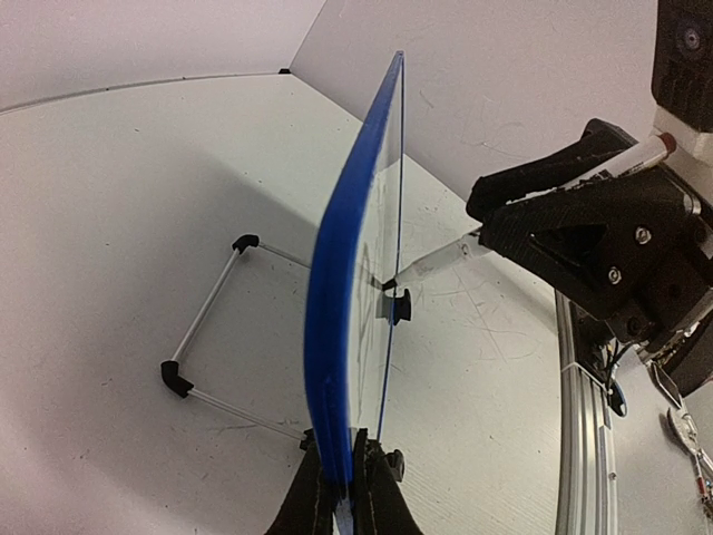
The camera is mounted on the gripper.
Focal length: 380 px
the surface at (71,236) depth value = 0.244 meters
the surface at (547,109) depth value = 0.608 meters
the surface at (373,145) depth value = 0.085 meters
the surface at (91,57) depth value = 0.358 meters
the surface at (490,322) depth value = 0.466 meters
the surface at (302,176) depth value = 0.477 meters
